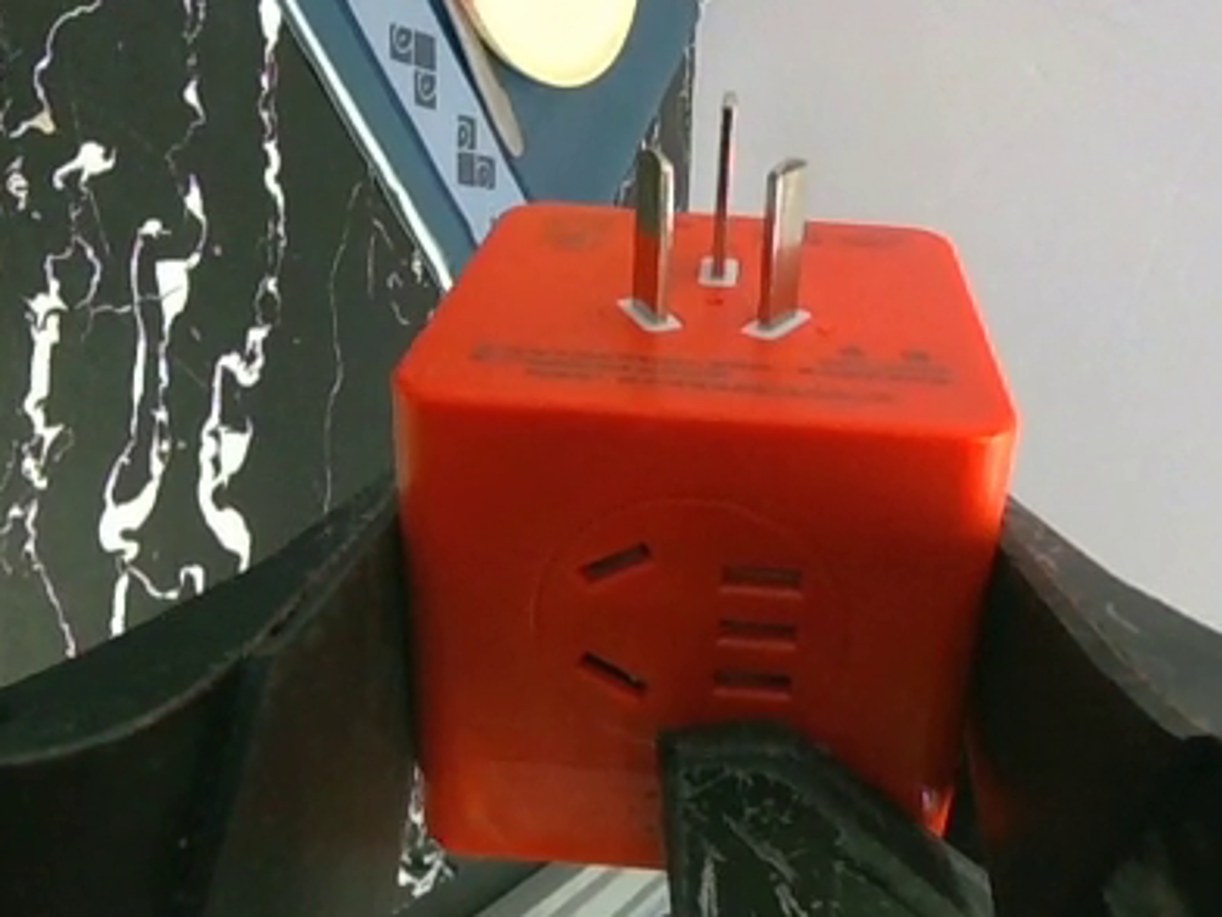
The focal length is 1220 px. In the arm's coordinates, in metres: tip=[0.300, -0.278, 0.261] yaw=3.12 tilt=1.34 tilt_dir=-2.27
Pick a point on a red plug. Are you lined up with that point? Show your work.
Red plug: pixel (706, 435)
Going straight down, the gripper lands: left of the image
Error right in the image ≈ -0.036 m (measured parallel to the ground, though from here the point appears right of the landing spot)
Error up in the image ≈ 0.011 m
Image right, in the arm's axes = (cos(yaw), sin(yaw)) = (cos(3.12), sin(3.12)) = (-1.000, 0.022)
Image up, in the arm's axes = (-sin(yaw), cos(yaw)) = (-0.022, -1.000)
Move = error right × image right + error up × image up = -0.036 × (-1.000, 0.022) + 0.011 × (-0.022, -1.000) = (0.036, -0.012) m
Goal = tip + move = (0.300, -0.278) + (0.036, -0.012) = (0.336, -0.290) m
Length of the move = √(0.036² + (-0.012)²) = 0.038 m
Lined up (within 0.02 m)? 0.038 ≥ 0.02, so no
